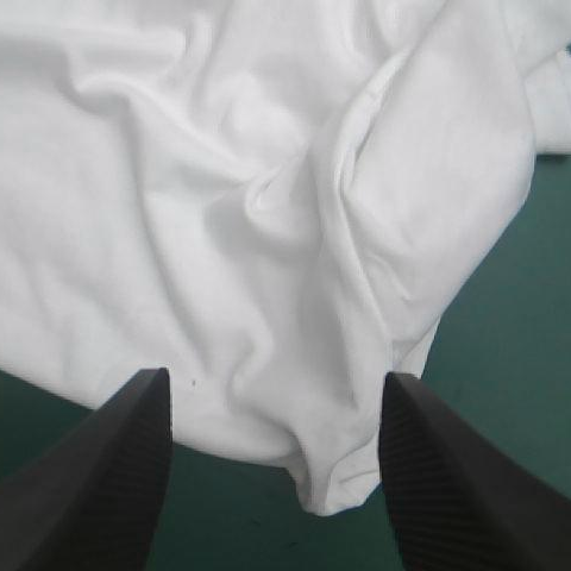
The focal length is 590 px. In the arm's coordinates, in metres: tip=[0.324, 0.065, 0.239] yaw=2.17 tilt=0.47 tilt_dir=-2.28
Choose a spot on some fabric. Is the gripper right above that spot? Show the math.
Fabric: pixel (248, 196)
Going straight down, the gripper lands at: (309, 360)
Error right in the picture ≈ -0.029 m
Error up in the picture ≈ 0.073 m
Picture right, in the arm's axes = (cos(yaw), sin(yaw)) = (cos(2.17), sin(2.17)) = (-0.564, 0.826)
Picture up, in the arm's axes = (-sin(yaw), cos(yaw)) = (-0.826, -0.564)
Move = error right · picture right + error up · picture up = -0.029 · (-0.564, 0.826) + 0.073 · (-0.826, -0.564) = (-0.044, -0.065) m
Goal = tip + move = (0.324, 0.065) + (-0.044, -0.065) = (0.280, 0.000) m
Distance to move = √((-0.044)² + (-0.065)²) = 0.078 m
Lined up (within 0.02 m)? 0.078 ≥ 0.02, so no
